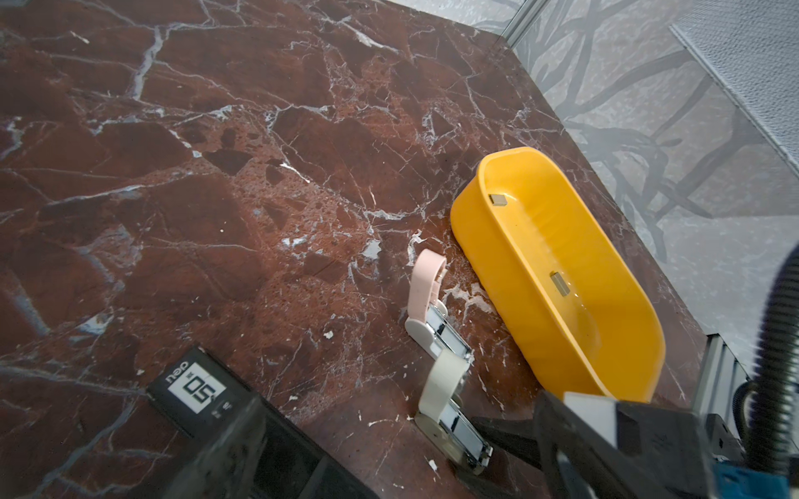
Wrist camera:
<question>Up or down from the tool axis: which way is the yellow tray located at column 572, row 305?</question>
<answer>down</answer>
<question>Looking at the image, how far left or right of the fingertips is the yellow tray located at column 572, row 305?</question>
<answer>right by 8.5 inches</answer>
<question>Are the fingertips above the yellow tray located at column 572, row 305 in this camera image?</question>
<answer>no</answer>
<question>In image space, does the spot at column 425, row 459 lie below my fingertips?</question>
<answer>yes</answer>
